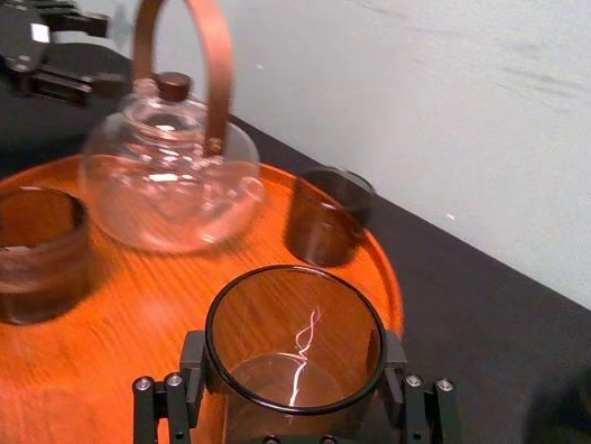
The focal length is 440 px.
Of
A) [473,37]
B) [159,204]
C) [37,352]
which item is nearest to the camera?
[37,352]

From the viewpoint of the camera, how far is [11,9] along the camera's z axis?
32.1cm

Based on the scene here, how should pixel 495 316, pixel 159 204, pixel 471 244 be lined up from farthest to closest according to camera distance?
pixel 471 244
pixel 495 316
pixel 159 204

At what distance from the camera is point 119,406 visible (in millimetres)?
231

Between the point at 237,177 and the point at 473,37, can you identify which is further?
the point at 473,37

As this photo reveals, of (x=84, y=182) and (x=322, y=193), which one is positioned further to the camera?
(x=322, y=193)

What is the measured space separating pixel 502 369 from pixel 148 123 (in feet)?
0.996

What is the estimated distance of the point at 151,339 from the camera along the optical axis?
0.271 metres

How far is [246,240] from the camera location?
374mm

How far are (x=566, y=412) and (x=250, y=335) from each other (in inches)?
6.67

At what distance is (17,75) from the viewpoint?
299 mm

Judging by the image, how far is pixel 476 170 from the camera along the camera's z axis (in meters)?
0.430

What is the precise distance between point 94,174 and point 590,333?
40.3 cm

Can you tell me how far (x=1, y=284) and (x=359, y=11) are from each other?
40.7 centimetres

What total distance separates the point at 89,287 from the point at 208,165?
0.117 metres

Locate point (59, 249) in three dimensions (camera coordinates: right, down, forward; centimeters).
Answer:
(-13.2, 1.5, 24.1)

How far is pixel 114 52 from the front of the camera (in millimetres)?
786

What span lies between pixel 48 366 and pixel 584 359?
1.192ft

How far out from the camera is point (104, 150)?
31.5 centimetres

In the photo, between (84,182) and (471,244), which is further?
(471,244)

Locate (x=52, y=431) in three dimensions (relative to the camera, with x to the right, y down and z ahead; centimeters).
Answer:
(-12.0, 10.4, 21.3)

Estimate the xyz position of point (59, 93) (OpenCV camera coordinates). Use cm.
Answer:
(-17.5, -9.6, 31.7)

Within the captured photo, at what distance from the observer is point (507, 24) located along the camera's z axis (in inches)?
14.74
